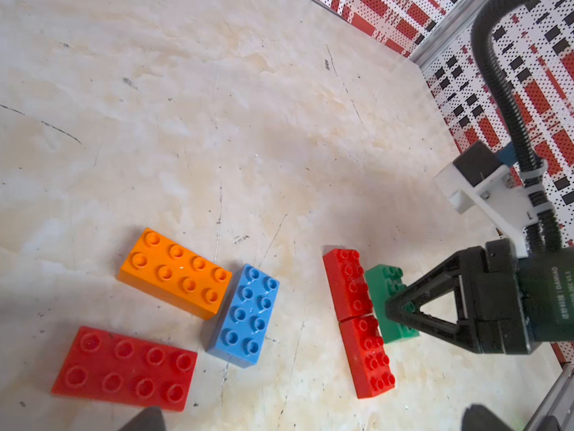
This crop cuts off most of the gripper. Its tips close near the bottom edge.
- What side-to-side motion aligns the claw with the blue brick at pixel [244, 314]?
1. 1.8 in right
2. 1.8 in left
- 2.
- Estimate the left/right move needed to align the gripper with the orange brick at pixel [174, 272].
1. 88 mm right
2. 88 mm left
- 2.
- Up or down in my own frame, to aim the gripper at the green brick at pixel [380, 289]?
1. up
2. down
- 2.
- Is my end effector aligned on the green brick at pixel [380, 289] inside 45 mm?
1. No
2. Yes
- 1.
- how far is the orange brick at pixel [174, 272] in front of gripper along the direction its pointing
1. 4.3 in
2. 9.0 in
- 1.
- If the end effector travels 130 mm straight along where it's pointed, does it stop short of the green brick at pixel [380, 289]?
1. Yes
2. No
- 1.
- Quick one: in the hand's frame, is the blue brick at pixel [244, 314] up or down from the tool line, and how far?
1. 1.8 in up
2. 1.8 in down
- 2.
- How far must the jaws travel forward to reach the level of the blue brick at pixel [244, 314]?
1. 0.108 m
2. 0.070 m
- 1.
